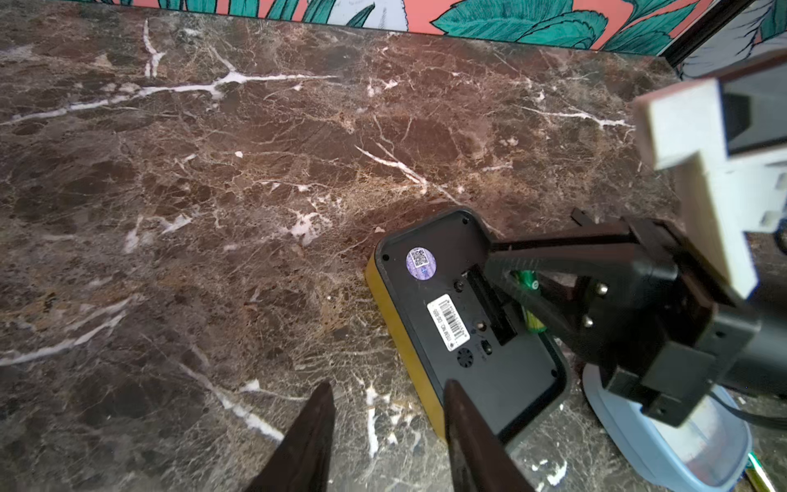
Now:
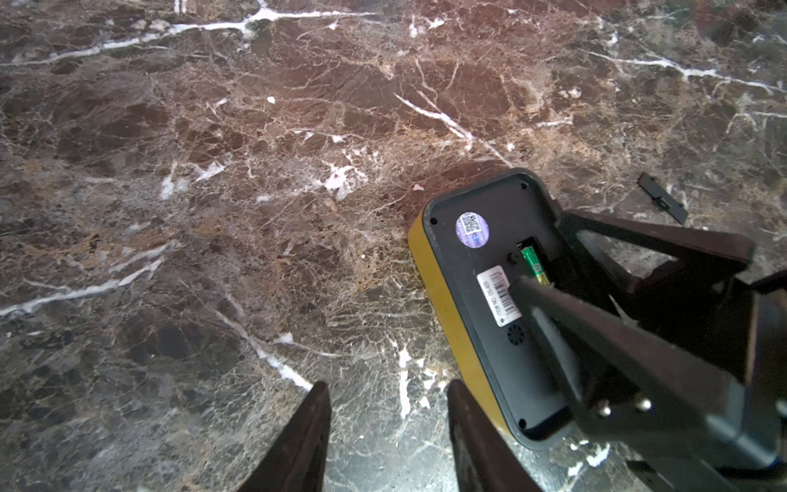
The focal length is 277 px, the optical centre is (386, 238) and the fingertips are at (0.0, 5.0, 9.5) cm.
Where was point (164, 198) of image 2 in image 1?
[128, 252]
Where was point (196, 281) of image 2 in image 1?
[159, 334]
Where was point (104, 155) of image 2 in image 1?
[65, 212]
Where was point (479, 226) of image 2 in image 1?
[427, 260]
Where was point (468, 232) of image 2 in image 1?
[417, 265]
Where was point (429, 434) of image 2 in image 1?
[398, 471]
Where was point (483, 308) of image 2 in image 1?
[433, 335]
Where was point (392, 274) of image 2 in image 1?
[357, 313]
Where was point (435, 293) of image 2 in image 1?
[393, 326]
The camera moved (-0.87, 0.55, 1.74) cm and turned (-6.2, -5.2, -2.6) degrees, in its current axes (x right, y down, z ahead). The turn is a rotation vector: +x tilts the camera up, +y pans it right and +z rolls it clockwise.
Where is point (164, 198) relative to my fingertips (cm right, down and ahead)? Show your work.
Match in image 1: (128, 252)
Lens distortion: small, but non-square pixels can throw off triangulation
Depth by eye ≈ 18.8 cm
Right of the camera = (x - centre x) · depth / focal length = (164 - 386) · 18.8 / 277 = -15.1 cm
Down from the camera = (y - centre y) · depth / focal length = (198 - 238) · 18.8 / 277 = -2.7 cm
Offset = (right, down, depth) - fingertips = (-15.1, -2.7, 18.8) - (0.0, 5.0, 9.5) = (-15.1, -7.7, 9.3) cm
If I closed now, would that point be between the fingertips? no
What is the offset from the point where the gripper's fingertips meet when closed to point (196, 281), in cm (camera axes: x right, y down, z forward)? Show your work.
Match in image 1: (159, 334)
Lens distortion: small
Corrected for the turn = (159, 334) rotated by (6.2, 5.2, 2.6) degrees = (201, 288)
Parallax in y = 288 - 281 = 7 px, too small to triangulate
Depth by eye ≈ 17.8 cm
Right of the camera ≈ -12.2 cm
Down from the camera ≈ 2.6 cm
Offset = (right, down, depth) - fingertips = (-12.2, 2.6, 17.8) - (0.0, 5.0, 9.5) = (-12.2, -2.4, 8.3) cm
If I closed now, would that point be between the fingertips? no
